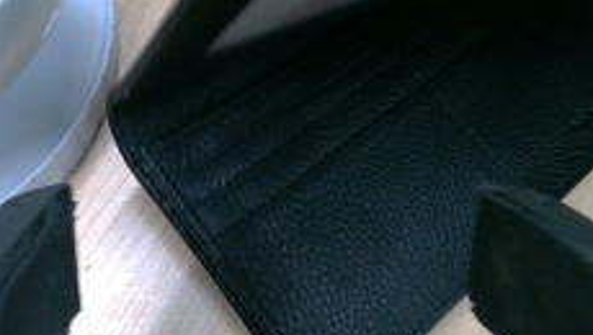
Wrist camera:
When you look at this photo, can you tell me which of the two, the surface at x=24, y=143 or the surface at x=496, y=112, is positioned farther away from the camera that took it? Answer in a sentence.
Comparing the surface at x=496, y=112 and the surface at x=24, y=143, the more distant object is the surface at x=496, y=112.
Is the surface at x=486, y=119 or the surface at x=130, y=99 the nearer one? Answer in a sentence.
Between the surface at x=486, y=119 and the surface at x=130, y=99, the lens is nearest to the surface at x=130, y=99.
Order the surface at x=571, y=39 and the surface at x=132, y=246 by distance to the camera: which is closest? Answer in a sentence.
Looking at the surface at x=571, y=39 and the surface at x=132, y=246, what sits nearer the lens is the surface at x=132, y=246.
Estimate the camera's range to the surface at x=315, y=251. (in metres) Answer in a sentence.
The distance from the camera to the surface at x=315, y=251 is 0.163 m.
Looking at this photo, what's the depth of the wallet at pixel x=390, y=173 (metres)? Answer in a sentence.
The range from the camera to the wallet at pixel x=390, y=173 is 0.178 m.
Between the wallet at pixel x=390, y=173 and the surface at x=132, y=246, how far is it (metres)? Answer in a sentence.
A string stretched from the surface at x=132, y=246 to the wallet at pixel x=390, y=173 would measure 0.083 m.
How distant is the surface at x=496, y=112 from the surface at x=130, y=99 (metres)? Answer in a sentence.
The distance from the surface at x=130, y=99 to the surface at x=496, y=112 is 0.119 m.
